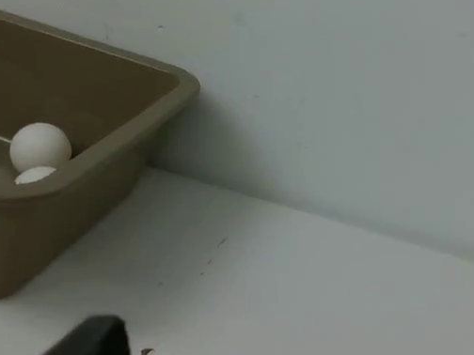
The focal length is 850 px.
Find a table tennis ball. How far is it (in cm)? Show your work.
Pixel: (41, 148)
Endpoints: (10, 149), (68, 142)
Apparent span = √((68 − 10)² + (149 − 142)²) = 58 px
True span ≈ 3.9 cm
Distance from the camera = focal length × true span / apparent span = 850 × 3.9 / 58 = 57.2 cm
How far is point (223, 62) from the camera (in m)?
0.63
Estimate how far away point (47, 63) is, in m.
0.63
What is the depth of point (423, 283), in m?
0.60
